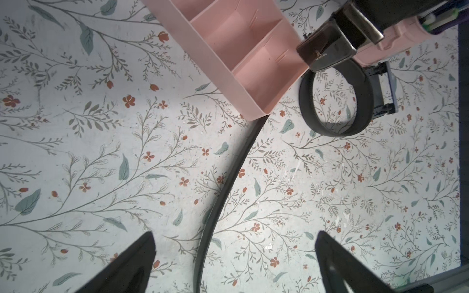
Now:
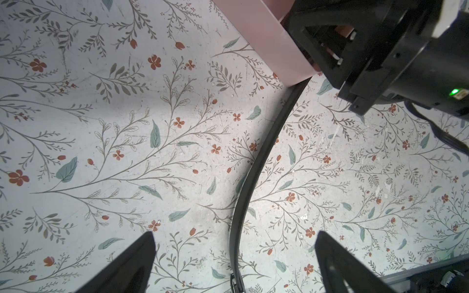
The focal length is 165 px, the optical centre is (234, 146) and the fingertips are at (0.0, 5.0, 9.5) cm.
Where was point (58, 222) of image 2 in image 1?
[10, 257]
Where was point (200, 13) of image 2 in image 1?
[175, 60]
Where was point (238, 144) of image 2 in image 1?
[206, 177]
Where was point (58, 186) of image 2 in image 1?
[16, 219]
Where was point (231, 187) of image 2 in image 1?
[197, 218]
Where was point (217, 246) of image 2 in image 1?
[181, 279]
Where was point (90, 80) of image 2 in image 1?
[63, 116]
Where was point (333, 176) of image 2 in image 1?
[296, 207]
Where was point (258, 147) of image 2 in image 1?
[225, 180]
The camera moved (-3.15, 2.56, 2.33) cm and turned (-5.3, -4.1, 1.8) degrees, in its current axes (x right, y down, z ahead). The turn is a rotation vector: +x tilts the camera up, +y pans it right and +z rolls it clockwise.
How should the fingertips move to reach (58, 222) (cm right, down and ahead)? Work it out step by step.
In image 1: (10, 257)
Lens distortion: small, but non-square pixels can throw off triangulation
Estimated depth ≈ 20.8 cm
Right of the camera ≈ -22.4 cm
Down from the camera ≈ 9.0 cm
From the fingertips = (right, down, depth) − fingertips = (-22.4, 9.0, 20.8) − (0.0, 5.0, 9.5) = (-22.4, 4.0, 11.3) cm
If I closed now, would that point be between the fingertips? no
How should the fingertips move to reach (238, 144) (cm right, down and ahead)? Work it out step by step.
In image 1: (206, 177)
Lens distortion: small
Without the rotation = (206, 177) rotated by (5.3, 4.1, -1.8) degrees = (219, 162)
Disparity in x = 219 − 238 = -19 px
Pixels from centre = 219 − 234 = -15 px
Depth = (focal length × move right − pixels from centre × move ahead) ÷ disparity = (165 × (-3.15) − (-15) × 2.33) ÷ (-19) = (-519.75 − (-34.95)) ÷ (-19) = -484.8 ÷ (-19) = 25.5 cm
Right of the camera = (x − centre x) × depth ÷ focal length = (238 − 234) × 25.5 ÷ 165 = 0.6 cm
Down from the camera = (y − centre y) × depth ÷ focal length = (144 − 146) × 25.5 ÷ 165 = -0.3 cm
From the fingertips = (right, down, depth) − fingertips = (0.6, -0.3, 25.5) − (0.0, 5.0, 9.5) = (0.6, -5.3, 16.0) cm
If I closed now, would that point be between the fingertips? no
